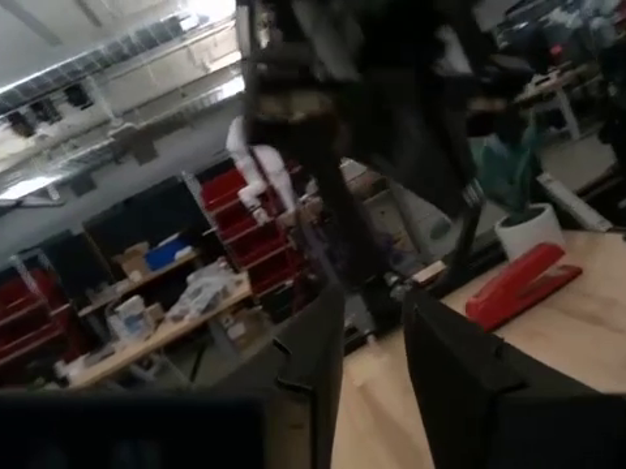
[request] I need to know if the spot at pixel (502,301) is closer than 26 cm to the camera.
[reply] Nope.
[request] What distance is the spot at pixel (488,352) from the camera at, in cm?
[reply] About 6.8 cm from the camera.
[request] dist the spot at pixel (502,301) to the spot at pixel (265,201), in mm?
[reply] Looks like 2038 mm.
